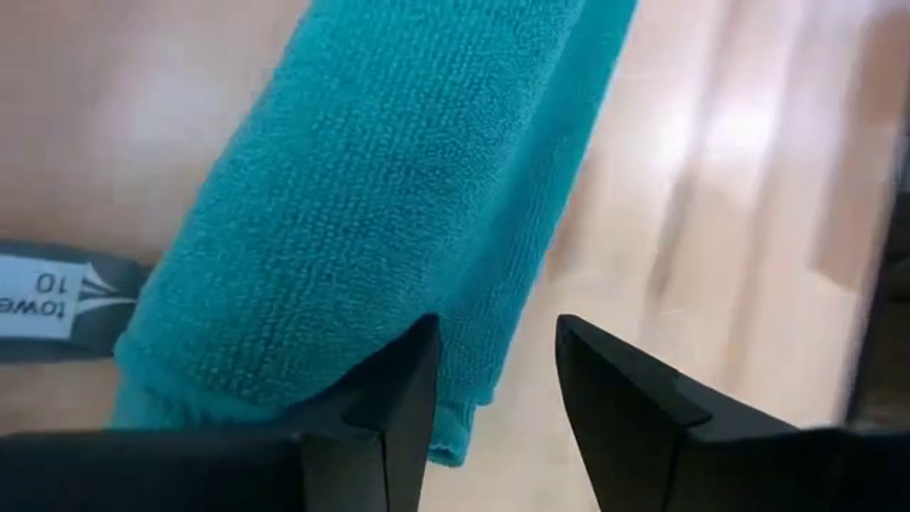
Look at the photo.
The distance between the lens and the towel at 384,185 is 92 mm.
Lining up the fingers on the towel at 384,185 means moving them 25 mm left and 38 mm up.
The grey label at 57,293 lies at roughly 89 mm from the camera.
